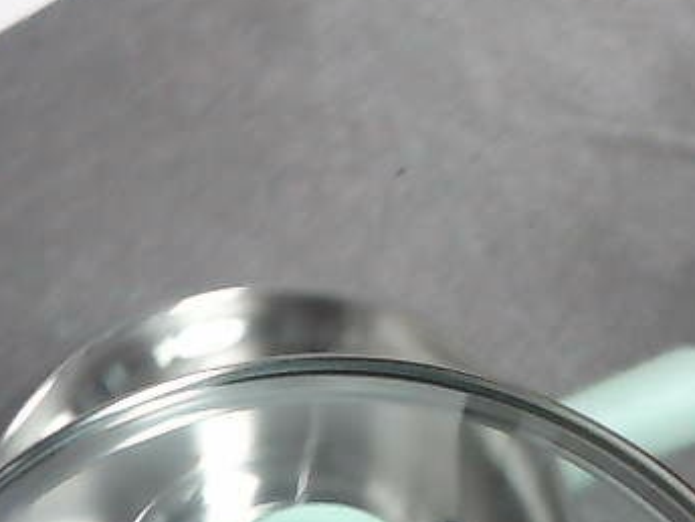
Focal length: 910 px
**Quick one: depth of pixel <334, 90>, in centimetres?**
60.2 cm

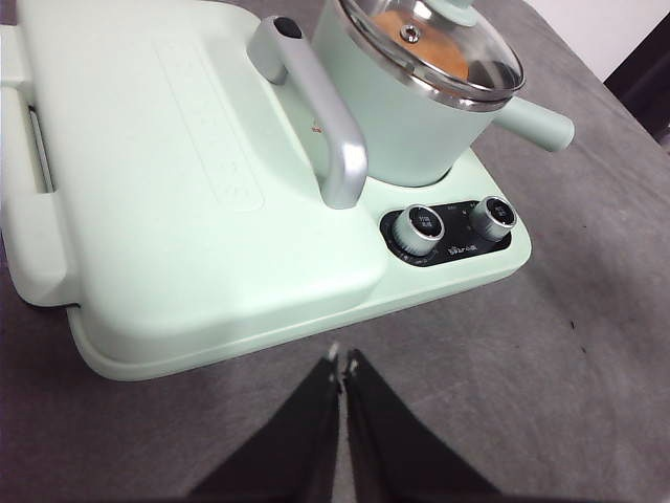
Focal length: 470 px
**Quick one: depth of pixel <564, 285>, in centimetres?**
49.0 cm

